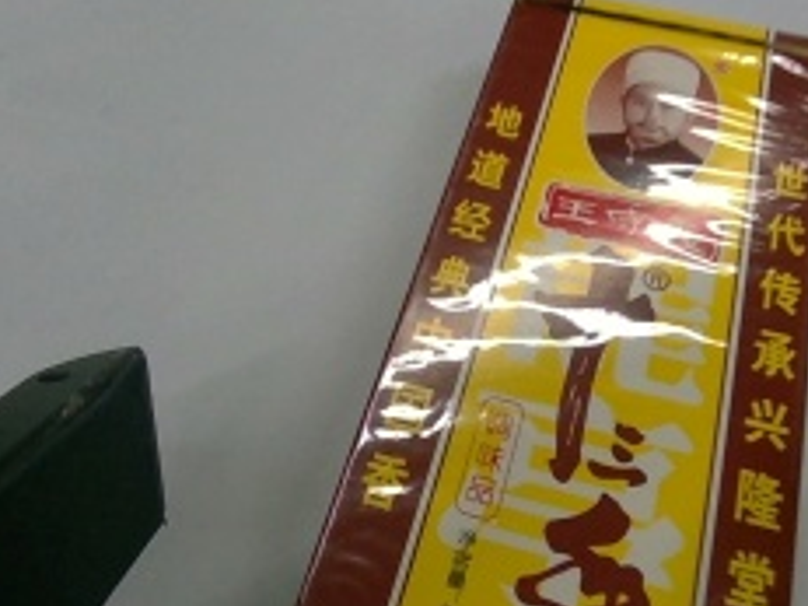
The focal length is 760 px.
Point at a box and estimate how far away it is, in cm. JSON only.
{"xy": [557, 551], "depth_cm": 9.7}
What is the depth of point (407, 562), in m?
0.096
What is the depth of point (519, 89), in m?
0.132
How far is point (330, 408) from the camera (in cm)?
13.1
